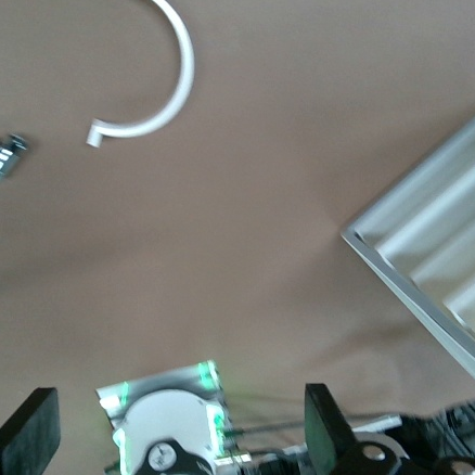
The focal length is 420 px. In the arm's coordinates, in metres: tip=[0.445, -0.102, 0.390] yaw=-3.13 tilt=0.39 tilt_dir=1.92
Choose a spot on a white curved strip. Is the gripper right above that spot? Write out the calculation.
White curved strip: at (102, 128)
Spot straight below the gripper: (155, 147)
Gap right in the image ≈ -0.059 m
Gap up in the image ≈ 0.030 m
Image right, in the arm's axes = (cos(yaw), sin(yaw)) = (cos(-3.13), sin(-3.13)) = (-1.000, -0.012)
Image up, in the arm's axes = (-sin(yaw), cos(yaw)) = (0.012, -1.000)
Move = gap right × image right + gap up × image up = -0.059 × (-1.000, -0.012) + 0.030 × (0.012, -1.000) = (0.059, -0.029) m
Target = tip + move = (0.445, -0.102) + (0.059, -0.029) = (0.504, -0.131) m
Distance to move = √(0.059² + (-0.029)²) = 0.066 m
Lined up (within 0.02 m)? 0.066 ≥ 0.02, so no
